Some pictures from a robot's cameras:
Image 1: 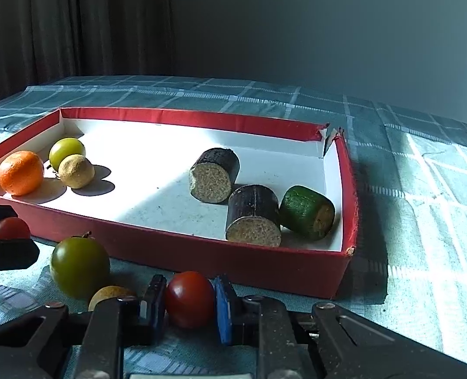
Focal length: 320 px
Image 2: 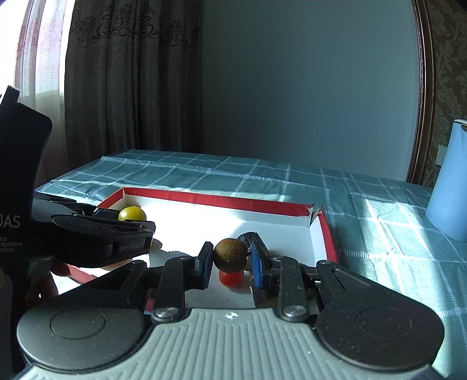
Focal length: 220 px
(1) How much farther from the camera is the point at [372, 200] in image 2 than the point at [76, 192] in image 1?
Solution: 14.4 cm
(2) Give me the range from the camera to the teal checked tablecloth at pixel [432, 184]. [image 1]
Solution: 29.8 cm
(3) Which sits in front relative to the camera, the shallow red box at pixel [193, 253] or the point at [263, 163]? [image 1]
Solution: the shallow red box at pixel [193, 253]
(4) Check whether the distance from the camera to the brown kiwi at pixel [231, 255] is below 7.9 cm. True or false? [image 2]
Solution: false
